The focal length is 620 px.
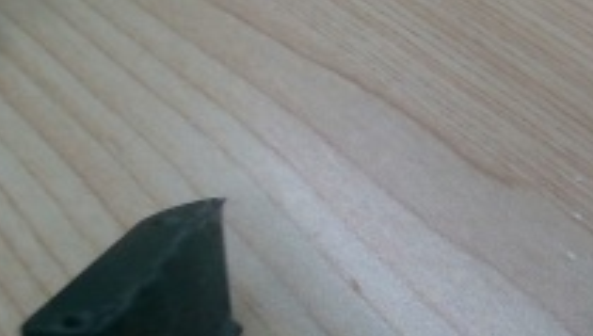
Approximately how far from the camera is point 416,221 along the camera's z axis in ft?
0.354

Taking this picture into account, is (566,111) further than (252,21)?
No

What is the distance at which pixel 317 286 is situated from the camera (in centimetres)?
10.5

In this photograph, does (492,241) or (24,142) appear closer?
(492,241)

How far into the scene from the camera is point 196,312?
0.081 m

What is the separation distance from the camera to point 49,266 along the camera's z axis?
0.116m

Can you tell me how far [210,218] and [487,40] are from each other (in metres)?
0.075

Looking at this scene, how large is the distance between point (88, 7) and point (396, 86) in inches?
2.86

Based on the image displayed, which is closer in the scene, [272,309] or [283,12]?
[272,309]

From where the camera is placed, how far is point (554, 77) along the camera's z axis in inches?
4.70

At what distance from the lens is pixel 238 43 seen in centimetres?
13.7

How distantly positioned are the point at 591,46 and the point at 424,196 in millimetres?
51

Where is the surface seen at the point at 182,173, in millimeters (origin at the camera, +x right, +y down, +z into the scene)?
(-21, 1, 122)

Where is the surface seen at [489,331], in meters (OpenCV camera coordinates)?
(0.031, 0.027, 0.095)

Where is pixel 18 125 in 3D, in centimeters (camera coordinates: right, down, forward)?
(-5.4, -0.8, 13.4)

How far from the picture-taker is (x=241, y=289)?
0.352ft

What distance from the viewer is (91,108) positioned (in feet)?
0.439

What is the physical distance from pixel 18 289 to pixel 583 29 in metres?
0.120

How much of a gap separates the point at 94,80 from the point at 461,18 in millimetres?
78

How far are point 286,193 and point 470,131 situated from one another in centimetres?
3.7

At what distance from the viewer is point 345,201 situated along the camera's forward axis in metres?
0.113
